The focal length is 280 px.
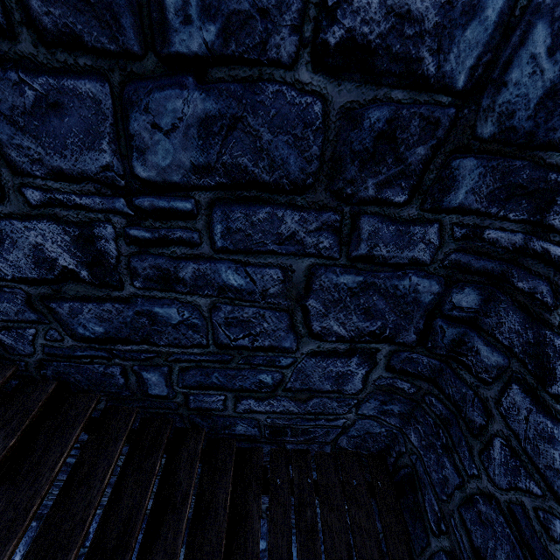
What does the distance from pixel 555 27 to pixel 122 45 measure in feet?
6.80

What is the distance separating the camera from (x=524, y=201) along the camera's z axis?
1751mm

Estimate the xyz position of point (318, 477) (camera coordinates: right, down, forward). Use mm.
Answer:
(452, 2290, 3250)

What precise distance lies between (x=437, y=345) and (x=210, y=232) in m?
2.18

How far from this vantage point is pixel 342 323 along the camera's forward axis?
7.98 ft

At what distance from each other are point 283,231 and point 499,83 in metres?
1.39

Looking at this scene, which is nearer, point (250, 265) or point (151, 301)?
point (250, 265)

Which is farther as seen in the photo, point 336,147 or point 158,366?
point 158,366

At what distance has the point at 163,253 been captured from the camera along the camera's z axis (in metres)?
2.02

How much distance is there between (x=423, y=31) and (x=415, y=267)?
137 cm

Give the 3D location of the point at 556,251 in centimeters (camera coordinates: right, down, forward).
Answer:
(170, -17, 172)

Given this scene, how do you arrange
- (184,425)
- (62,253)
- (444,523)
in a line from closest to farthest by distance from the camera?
1. (62,253)
2. (444,523)
3. (184,425)

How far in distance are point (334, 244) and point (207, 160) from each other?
0.99 metres

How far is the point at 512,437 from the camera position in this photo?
6.50ft

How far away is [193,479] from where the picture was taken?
2.75 metres

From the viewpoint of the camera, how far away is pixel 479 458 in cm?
226

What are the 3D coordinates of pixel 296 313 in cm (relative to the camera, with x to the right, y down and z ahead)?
(14, 28, 237)

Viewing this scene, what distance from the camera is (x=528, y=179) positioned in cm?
169

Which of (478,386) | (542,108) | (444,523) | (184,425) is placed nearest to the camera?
(542,108)

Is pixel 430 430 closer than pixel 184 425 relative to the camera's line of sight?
Yes

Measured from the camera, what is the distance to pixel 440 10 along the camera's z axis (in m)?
1.29

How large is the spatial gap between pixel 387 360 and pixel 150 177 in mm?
2535

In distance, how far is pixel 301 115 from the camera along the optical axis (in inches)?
60.2
